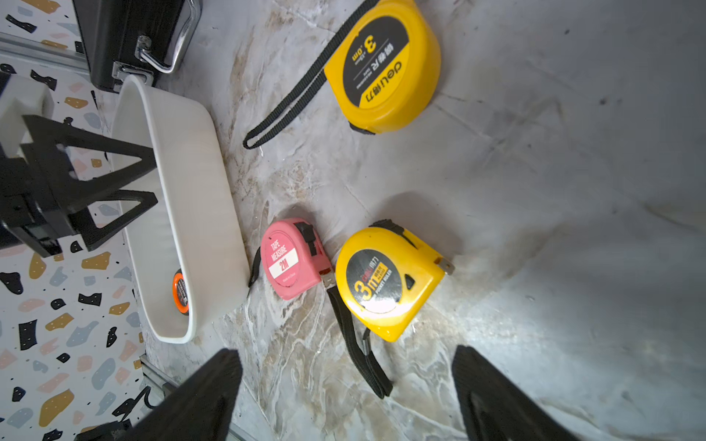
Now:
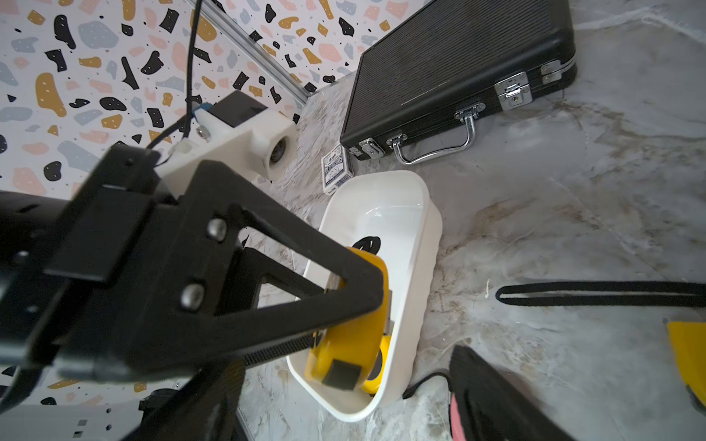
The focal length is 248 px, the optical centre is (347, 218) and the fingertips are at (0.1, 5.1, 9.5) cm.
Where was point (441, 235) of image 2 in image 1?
[214, 124]
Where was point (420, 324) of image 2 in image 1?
[232, 218]
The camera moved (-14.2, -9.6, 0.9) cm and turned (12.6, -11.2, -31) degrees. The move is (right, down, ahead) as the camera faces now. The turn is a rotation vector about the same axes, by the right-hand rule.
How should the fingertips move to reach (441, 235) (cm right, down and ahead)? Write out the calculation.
Same point in image 1: (214, 124)
Lens distortion: small
With the camera's turn undone = (214, 124) rotated by (-12.6, 11.2, 31) degrees = (320, 149)
Parallax in x = 320 - 441 = -121 px
Pixels from centre = 320 - 347 = -27 px
Depth = (focal length * move right - pixels from centre * move ahead) / parallax = (248 * (-14.2) - (-27) * 0.9) / (-121) = (-3521.6 - (-24.3)) / (-121) = -3497.3 / (-121) = 28.9 cm
Right of the camera ≈ 10.9 cm
Down from the camera ≈ 1.8 cm
Offset = (right, down, depth) - fingertips = (10.9, 1.8, 28.9) - (0.1, 5.1, 9.5) = (10.8, -3.3, 19.4) cm
Would closing now pinch that exact spot? no
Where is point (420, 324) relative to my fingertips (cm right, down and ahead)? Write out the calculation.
Same point in image 1: (232, 218)
Lens distortion: small
With the camera's turn undone = (232, 218) rotated by (-12.6, 11.2, 31) degrees = (286, 225)
Parallax in x = 286 - 420 = -134 px
Pixels from centre = 286 - 347 = -61 px
Depth = (focal length * move right - pixels from centre * move ahead) / parallax = (248 * (-14.2) - (-61) * 0.9) / (-134) = (-3521.6 - (-54.9)) / (-134) = -3466.7 / (-134) = 25.9 cm
Right of the camera ≈ 7.6 cm
Down from the camera ≈ 10.3 cm
Offset = (right, down, depth) - fingertips = (7.6, 10.3, 25.9) - (0.1, 5.1, 9.5) = (7.5, 5.2, 16.4) cm
Would closing now pinch that exact spot? no
